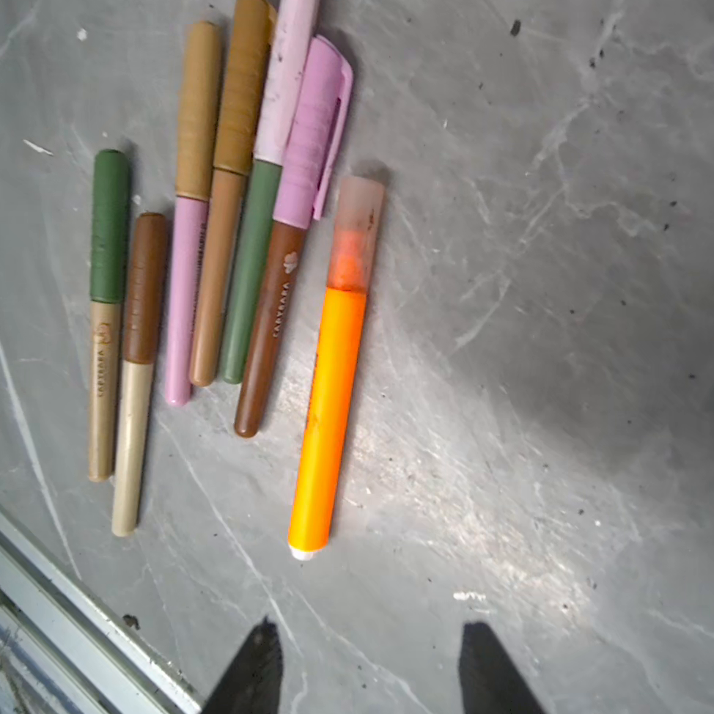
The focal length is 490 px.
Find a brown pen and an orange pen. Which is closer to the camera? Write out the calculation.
Brown pen: at (150, 230), depth ~ 19.6 cm
Orange pen: at (360, 193), depth ~ 16.4 cm
Compare the depths: 16.4 < 19.6
Closer: orange pen
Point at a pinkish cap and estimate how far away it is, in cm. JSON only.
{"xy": [316, 133], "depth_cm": 16.9}
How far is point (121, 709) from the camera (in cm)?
25.0
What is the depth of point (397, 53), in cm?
16.6
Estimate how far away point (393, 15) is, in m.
0.165
